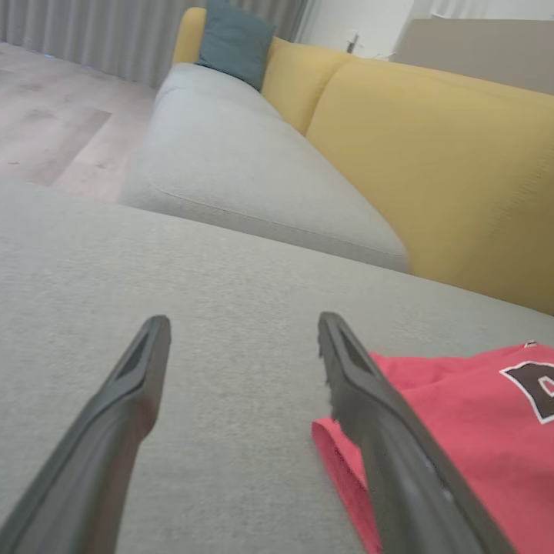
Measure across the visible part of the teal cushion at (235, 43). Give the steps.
Real size ≈ 42.3 cm
Opposite edges: (203, 36), (267, 50)
Size in pixels = √((267 − 203)² + (50 − 36)²) = 66 px
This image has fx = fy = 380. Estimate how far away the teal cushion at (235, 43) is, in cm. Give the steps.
Distance = focal length × real size / size in pixels = 380 × 42.3 / 66 = 243.5 cm
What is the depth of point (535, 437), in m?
0.236
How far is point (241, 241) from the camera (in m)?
0.440
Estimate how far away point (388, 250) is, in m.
0.721
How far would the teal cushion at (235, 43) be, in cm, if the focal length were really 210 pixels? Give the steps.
Distance = focal length × real size / size in pixels = 210 × 42.3 / 66 = 134.6 cm
